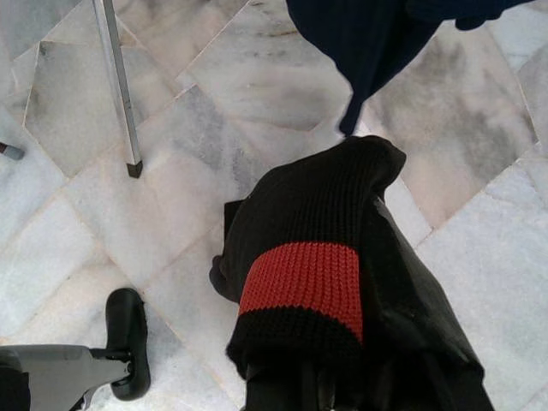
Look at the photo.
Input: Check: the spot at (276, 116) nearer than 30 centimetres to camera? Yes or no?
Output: no
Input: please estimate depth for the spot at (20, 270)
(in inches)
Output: 26.7 inches
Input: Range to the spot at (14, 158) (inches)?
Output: 28.3 inches
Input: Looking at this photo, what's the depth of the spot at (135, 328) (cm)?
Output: 63.1 centimetres
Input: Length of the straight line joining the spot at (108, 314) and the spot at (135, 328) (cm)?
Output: 5.6 centimetres
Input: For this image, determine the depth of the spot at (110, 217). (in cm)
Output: 69.6 centimetres
